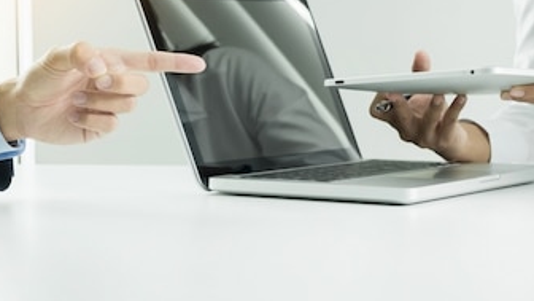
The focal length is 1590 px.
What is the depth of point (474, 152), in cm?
178.3
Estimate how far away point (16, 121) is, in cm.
147.3
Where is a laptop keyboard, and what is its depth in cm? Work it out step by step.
Position in the image: (347, 171)
Endpoints: (248, 175), (442, 163)
Size in the image = √((442 − 248)² + (175 − 163)²) = 194 px
Actual size ≈ 19.4 cm
Distance from the camera = focal length × actual size ÷ size in the image = 1590 × 19.4 ÷ 194 = 159.0 cm
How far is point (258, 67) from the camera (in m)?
1.633
